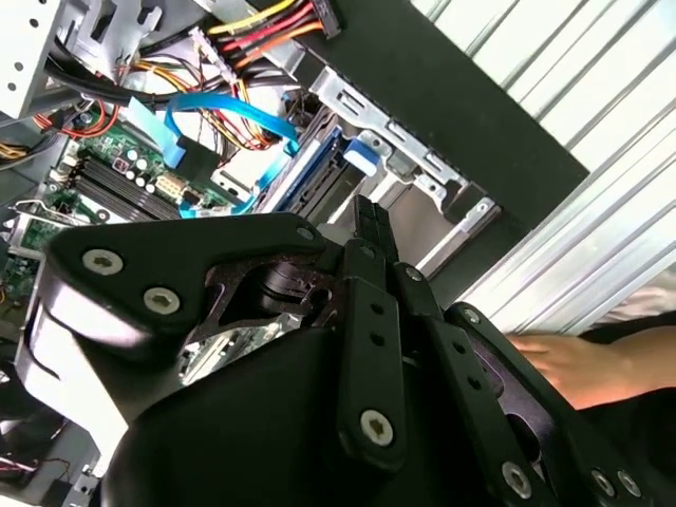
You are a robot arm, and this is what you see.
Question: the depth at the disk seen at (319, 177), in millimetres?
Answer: approx. 206 mm

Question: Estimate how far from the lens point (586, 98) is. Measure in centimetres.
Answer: approx. 33.6 cm

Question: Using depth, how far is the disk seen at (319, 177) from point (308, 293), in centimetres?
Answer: approx. 10.3 cm

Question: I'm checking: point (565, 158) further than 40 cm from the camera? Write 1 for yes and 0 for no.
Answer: 0

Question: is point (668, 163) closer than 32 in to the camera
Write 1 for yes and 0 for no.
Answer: 1

